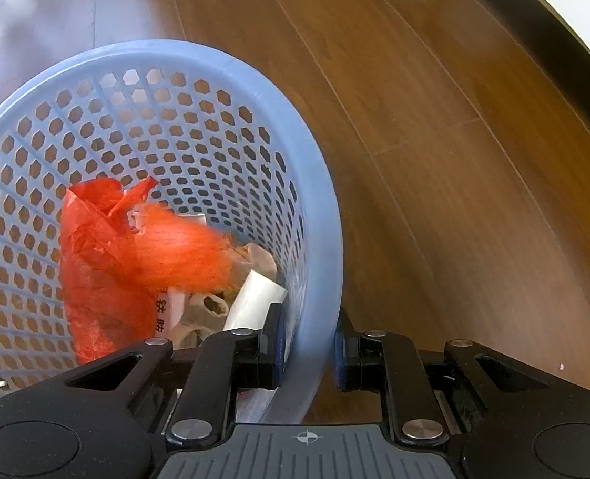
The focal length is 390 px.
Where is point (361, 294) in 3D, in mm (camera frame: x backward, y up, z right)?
(-312, -45, 54)

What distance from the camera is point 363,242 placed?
32.8 centimetres

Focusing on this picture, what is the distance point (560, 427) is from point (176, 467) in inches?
2.40

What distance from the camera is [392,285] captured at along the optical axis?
0.31 meters

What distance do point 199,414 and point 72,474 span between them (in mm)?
25

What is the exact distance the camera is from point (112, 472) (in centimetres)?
4.3

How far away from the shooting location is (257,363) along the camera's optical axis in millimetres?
101

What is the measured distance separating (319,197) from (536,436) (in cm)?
9.9

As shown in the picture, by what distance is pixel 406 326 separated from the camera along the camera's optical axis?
297 millimetres

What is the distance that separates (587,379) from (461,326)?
0.447 feet

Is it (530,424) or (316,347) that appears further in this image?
(316,347)

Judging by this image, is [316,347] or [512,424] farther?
[316,347]

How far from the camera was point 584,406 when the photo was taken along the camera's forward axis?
0.172 ft

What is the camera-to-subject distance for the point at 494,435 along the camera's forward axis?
51 mm

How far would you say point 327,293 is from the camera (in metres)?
0.13

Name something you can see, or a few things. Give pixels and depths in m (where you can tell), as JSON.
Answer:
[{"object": "blue perforated basket", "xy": [324, 195], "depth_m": 0.131}, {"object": "red plastic bag", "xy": [97, 279]}, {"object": "orange foam net", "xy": [181, 250]}]

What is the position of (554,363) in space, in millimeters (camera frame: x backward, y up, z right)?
(-266, -109, 219)

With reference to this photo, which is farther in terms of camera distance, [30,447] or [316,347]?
[316,347]
